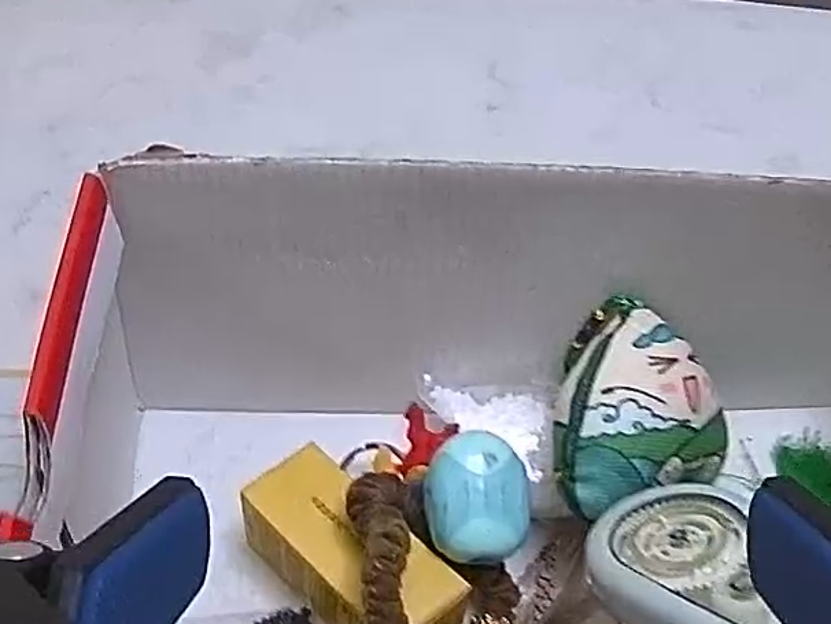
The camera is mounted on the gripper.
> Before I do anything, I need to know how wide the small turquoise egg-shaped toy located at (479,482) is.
It measures about 3.0 cm.
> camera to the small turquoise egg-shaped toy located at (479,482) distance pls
Maybe 28.8 cm.
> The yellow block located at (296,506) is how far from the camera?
Somewhere near 29.4 cm.
